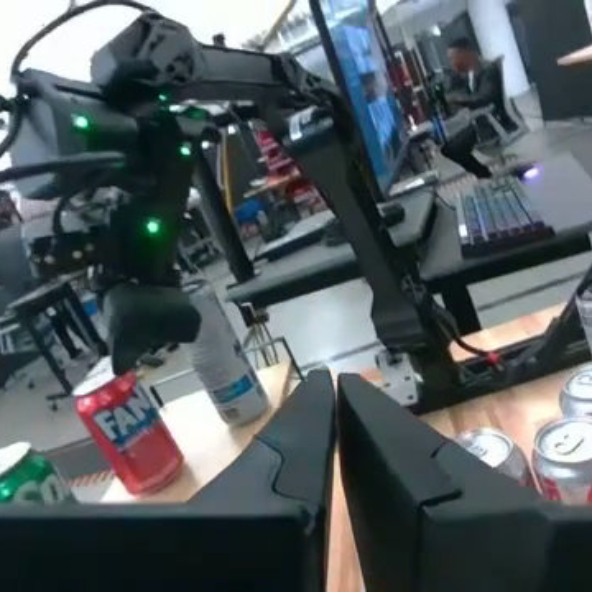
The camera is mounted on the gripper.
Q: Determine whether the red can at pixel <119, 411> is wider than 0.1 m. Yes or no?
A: No.
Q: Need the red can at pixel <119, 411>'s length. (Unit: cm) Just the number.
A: 13.5
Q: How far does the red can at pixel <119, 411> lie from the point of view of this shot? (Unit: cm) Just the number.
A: 49.7
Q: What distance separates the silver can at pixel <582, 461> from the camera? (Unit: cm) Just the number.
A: 36.2
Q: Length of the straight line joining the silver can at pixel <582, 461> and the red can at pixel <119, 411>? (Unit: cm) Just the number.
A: 38.4
